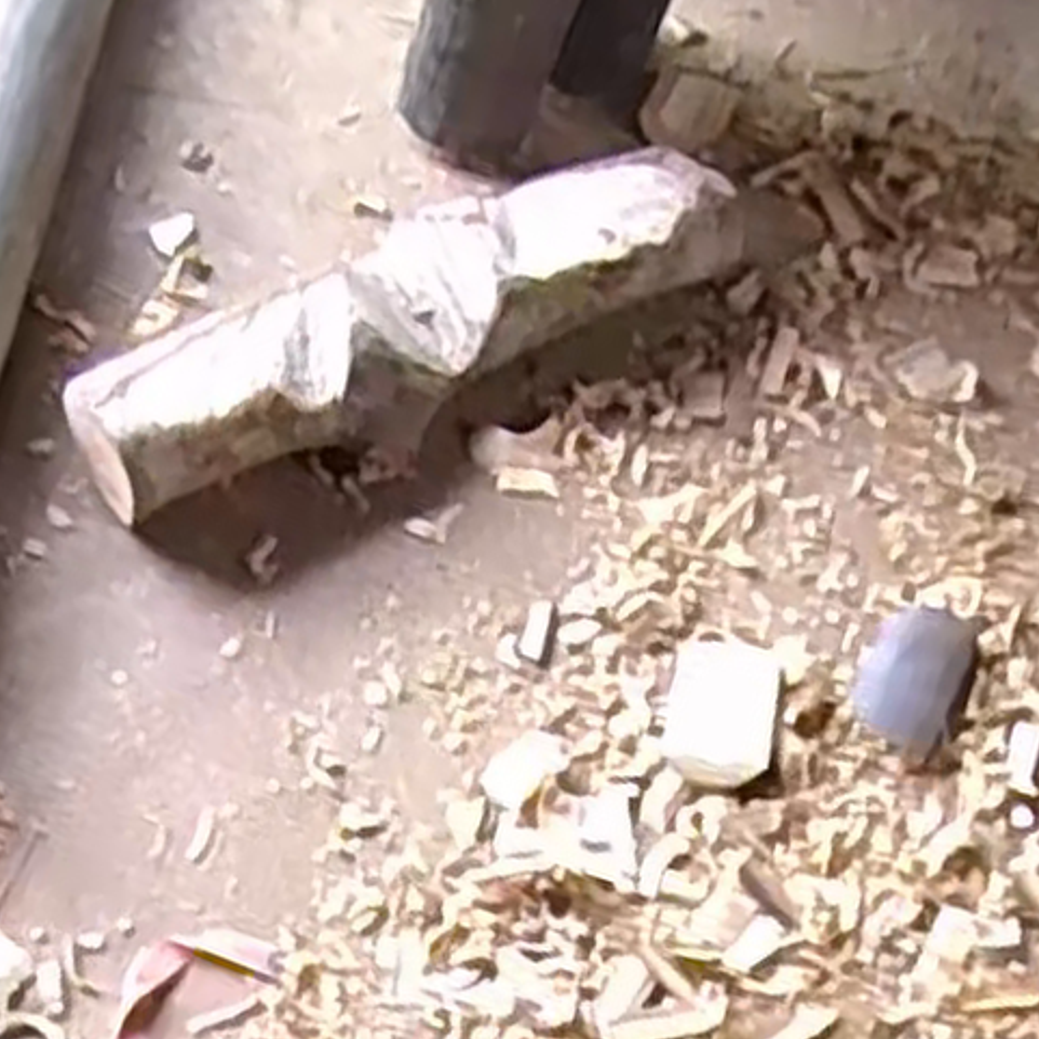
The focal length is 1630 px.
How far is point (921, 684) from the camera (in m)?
0.71
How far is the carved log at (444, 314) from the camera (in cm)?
77.5
